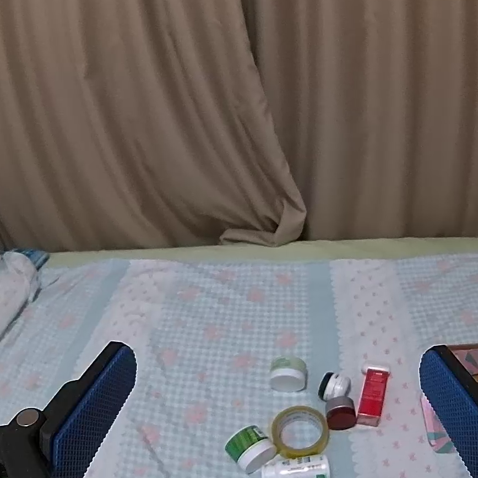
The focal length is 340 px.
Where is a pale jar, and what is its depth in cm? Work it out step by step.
Pixel: (288, 374)
Edge pixels: (270, 374), (308, 374)
Apparent size = 308 - 270 = 38 px
Real size ≈ 7.0 cm
Depth = focal length × real size / apparent size = 340 × 7.0 / 38 = 62.6 cm
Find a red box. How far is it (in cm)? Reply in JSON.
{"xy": [373, 396], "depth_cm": 53.6}
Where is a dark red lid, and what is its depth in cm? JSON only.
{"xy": [340, 413], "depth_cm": 51.6}
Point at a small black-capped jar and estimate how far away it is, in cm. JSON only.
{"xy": [335, 385], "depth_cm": 55.1}
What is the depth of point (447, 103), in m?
0.81
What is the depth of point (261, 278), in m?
0.87
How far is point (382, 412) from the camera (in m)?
0.53
